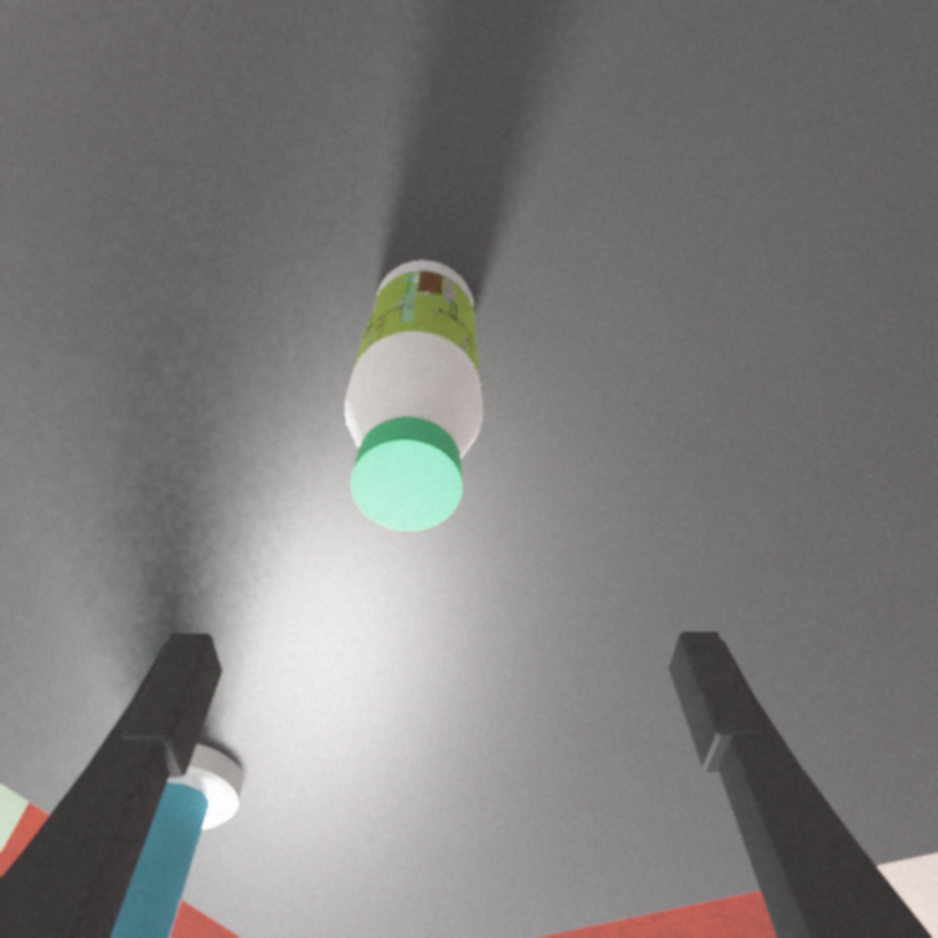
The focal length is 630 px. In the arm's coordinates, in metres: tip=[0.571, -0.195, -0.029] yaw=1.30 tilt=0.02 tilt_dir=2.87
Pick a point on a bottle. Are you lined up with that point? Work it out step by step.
Bottle: pixel (414, 397)
Going straight down, the gripper lands at: (449, 473)
Gap right in the picture ~ -0.010 m
Gap up in the picture ~ 0.011 m
Picture right, in the arm's axes = (cos(yaw), sin(yaw)) = (cos(1.30), sin(1.30)) = (0.267, 0.964)
Picture up, in the arm's axes = (-sin(yaw), cos(yaw)) = (-0.964, 0.267)
Move = gap right * picture right + gap up * picture up = -0.010 * (0.267, 0.964) + 0.011 * (-0.964, 0.267) = (-0.013, -0.007) m
Target = tip + move = (0.571, -0.195) + (-0.013, -0.007) = (0.558, -0.202) m
Length of the move = sqrt((-0.013)**2 + (-0.007)**2) = 0.015 m
Lined up (within 0.02 m)? 0.015 < 0.02, so yes
